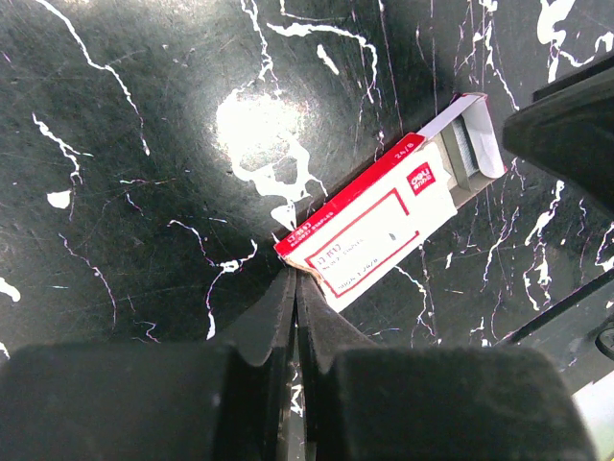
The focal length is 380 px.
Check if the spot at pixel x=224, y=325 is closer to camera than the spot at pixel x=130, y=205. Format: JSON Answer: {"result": false}
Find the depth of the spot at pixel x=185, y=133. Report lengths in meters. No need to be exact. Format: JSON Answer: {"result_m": 0.11}
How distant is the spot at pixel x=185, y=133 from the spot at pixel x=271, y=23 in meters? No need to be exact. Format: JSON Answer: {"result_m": 0.04}
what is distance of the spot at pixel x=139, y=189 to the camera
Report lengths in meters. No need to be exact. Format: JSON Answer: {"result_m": 0.11}
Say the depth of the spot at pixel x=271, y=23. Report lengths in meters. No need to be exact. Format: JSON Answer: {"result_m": 0.11}
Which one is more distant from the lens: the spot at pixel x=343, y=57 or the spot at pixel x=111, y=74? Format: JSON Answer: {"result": "spot at pixel x=343, y=57"}
